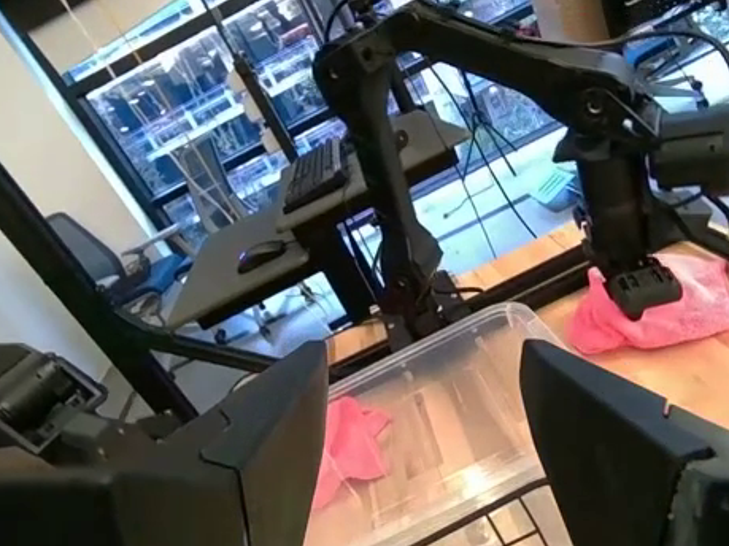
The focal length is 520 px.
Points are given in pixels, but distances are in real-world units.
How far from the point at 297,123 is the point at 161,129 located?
3.016 feet

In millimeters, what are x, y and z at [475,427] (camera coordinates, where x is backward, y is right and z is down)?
(-568, 124, 172)

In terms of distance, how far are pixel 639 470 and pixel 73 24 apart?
3.945 metres

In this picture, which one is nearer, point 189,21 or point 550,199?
point 550,199

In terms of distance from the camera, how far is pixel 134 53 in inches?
129.42

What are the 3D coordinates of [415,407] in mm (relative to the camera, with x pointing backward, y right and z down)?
(-639, 64, 167)

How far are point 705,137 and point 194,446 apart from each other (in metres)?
0.490

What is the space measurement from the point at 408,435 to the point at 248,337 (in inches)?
104.04

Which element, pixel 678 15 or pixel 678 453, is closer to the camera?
pixel 678 453

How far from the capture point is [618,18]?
2.024 meters

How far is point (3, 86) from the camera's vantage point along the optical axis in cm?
309.3

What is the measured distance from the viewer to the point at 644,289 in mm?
507

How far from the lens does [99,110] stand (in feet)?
11.248

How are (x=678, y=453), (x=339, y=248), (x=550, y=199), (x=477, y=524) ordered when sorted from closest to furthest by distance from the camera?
1. (x=678, y=453)
2. (x=477, y=524)
3. (x=339, y=248)
4. (x=550, y=199)

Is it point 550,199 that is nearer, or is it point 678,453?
point 678,453

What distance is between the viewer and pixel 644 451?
63 millimetres

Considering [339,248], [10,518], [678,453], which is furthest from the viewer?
[339,248]

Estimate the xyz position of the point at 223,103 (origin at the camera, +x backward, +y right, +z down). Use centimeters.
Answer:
(-347.6, -94.0, -113.1)

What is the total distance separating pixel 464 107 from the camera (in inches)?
134.23

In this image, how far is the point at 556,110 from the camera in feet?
1.497

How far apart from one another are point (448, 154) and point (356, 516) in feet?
2.457

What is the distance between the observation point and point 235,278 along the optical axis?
121.0 centimetres

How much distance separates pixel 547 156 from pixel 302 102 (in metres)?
1.661
